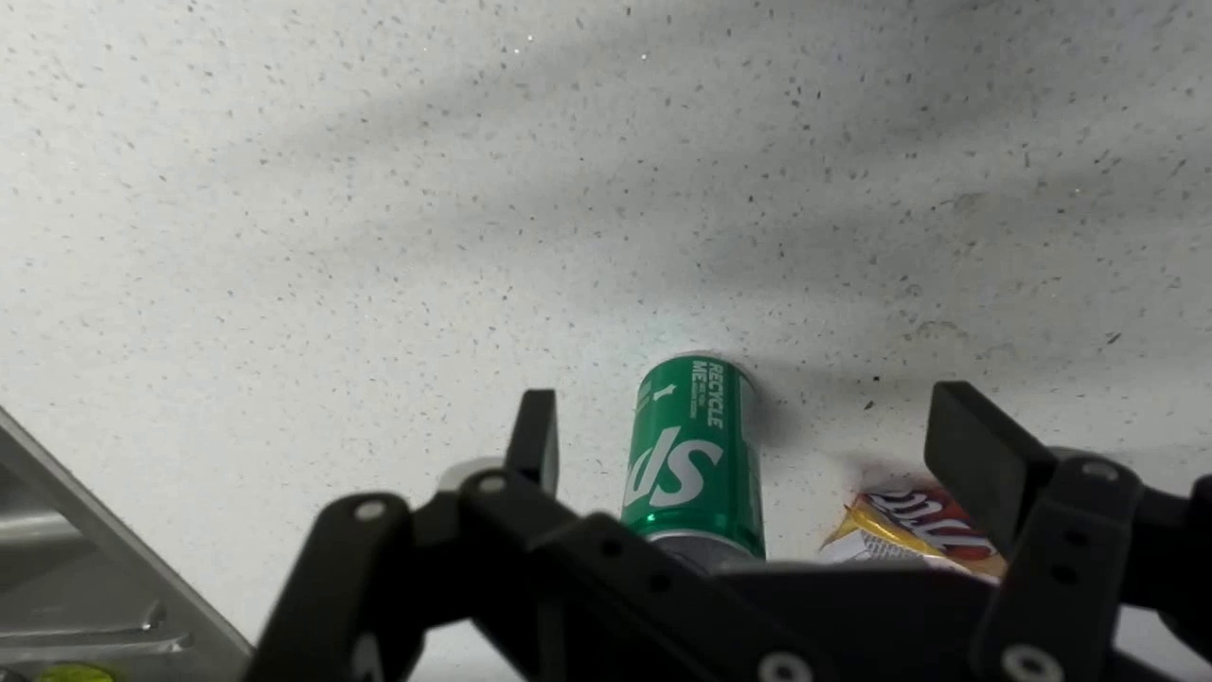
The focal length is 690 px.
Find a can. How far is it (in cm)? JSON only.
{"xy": [692, 493], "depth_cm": 25.8}
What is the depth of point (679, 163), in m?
0.271
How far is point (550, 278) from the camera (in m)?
0.312
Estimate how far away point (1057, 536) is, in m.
0.088
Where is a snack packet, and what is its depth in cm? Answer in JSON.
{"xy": [902, 524], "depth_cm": 33.4}
